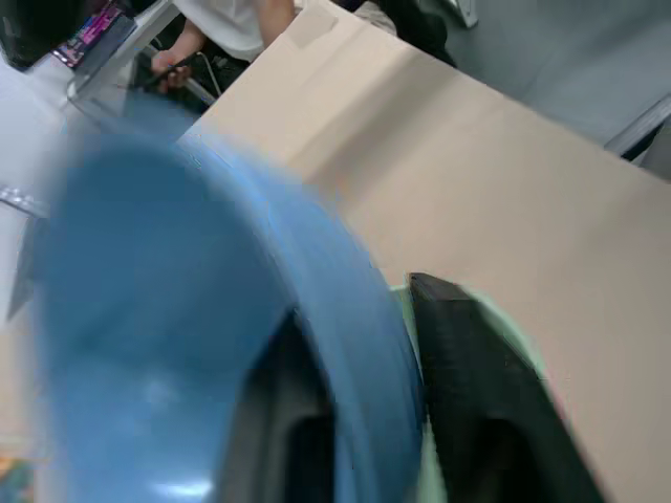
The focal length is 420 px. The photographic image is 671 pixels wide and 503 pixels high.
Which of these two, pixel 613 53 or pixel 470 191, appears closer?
pixel 470 191

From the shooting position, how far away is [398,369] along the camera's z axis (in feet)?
0.220

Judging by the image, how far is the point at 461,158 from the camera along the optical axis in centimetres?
29.5

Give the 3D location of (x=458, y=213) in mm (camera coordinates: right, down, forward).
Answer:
(82, -27, 278)

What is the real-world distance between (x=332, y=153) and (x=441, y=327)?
1.086ft

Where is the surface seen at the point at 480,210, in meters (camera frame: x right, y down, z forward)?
(0.094, -0.028, 0.269)

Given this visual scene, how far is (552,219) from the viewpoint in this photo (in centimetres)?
23.9

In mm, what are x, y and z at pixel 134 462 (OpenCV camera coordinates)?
(-66, 68, 133)

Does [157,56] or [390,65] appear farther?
[157,56]

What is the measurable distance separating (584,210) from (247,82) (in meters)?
0.461

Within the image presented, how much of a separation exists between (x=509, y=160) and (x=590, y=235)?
0.075 metres

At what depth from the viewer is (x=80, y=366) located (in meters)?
0.137

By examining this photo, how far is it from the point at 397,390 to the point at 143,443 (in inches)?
4.37

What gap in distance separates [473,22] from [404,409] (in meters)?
1.293

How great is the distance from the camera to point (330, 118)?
0.407 metres

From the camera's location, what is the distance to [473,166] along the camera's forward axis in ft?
0.943

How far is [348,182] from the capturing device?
0.353 metres

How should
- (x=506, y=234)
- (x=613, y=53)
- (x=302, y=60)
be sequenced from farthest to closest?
(x=613, y=53)
(x=302, y=60)
(x=506, y=234)

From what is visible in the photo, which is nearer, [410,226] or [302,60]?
[410,226]

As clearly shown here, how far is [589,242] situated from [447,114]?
0.151m

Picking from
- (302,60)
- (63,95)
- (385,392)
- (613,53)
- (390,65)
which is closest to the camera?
(385,392)

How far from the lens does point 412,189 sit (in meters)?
0.310

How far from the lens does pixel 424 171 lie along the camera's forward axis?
31.1cm
